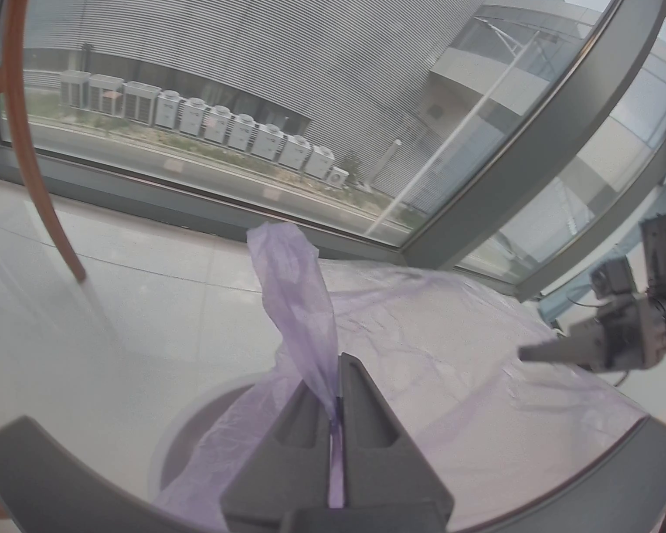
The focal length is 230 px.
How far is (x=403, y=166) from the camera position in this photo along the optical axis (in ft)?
1.853

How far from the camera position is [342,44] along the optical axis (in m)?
0.308

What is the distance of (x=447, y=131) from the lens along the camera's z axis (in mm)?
489

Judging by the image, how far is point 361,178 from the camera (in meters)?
0.581

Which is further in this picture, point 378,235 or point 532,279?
point 532,279

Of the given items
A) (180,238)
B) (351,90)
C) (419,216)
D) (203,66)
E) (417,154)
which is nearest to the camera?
(203,66)

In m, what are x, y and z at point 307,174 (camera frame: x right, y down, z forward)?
(-0.065, -0.234, 0.544)

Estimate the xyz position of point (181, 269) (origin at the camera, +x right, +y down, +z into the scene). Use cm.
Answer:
(-32.7, 1.2, 43.3)

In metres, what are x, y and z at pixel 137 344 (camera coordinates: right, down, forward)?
(-0.343, 0.146, 0.313)

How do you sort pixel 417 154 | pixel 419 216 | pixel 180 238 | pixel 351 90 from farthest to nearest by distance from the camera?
pixel 419 216 > pixel 417 154 > pixel 180 238 > pixel 351 90

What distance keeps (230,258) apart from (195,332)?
0.195 m

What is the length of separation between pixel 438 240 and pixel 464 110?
40.3cm

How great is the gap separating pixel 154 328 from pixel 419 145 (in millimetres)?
725

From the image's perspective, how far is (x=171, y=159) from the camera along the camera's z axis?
0.428 meters

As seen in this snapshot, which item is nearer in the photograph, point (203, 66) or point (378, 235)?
point (203, 66)

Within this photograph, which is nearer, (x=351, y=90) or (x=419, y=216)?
(x=351, y=90)

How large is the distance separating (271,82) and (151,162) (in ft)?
1.137

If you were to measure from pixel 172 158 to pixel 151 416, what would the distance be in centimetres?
53.3

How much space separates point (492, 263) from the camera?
1145 mm

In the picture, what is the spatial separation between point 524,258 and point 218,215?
166.5cm

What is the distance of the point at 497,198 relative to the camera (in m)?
0.537

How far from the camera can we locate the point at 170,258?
16.92 inches

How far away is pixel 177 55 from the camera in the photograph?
0.258 meters
